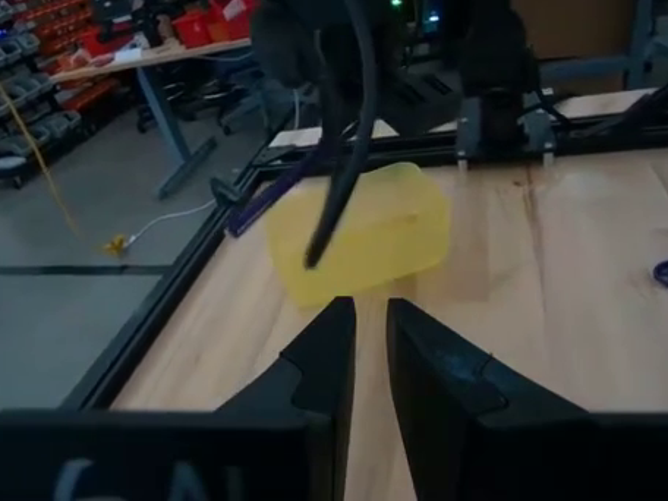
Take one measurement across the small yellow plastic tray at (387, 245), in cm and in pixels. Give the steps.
Physical span ≈ 18.5 cm
Opposite edges: (273, 257), (447, 199)
Span in pixels = √((447 - 273)² + (257 - 199)²) = 183 px
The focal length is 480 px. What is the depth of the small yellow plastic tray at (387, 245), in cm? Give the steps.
Depth = focal length × physical span / span in pixels = 480 × 18.5 / 183 = 48.5 cm
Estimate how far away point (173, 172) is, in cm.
286.6
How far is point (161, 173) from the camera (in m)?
3.03
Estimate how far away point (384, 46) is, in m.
0.31
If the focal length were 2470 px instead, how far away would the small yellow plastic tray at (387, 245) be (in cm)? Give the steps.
Depth = focal length × physical span / span in pixels = 2470 × 18.5 / 183 = 249.7 cm
